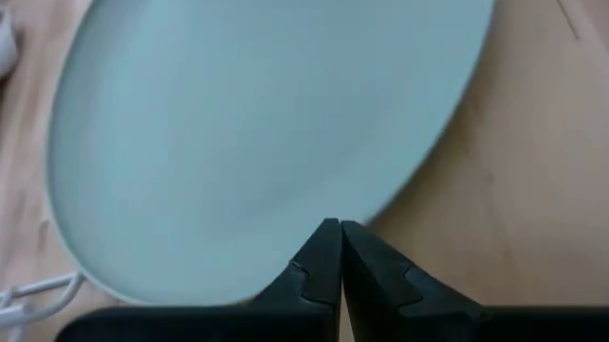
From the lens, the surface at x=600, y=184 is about 3.7 inches away.
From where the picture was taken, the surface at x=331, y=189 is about 5.0 inches away.
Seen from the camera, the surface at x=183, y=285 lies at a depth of 5.8 inches.
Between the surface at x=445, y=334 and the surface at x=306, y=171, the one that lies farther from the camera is the surface at x=306, y=171.
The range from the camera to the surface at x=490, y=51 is 4.7 inches.
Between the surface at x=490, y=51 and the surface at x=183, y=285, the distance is 5.8 inches.
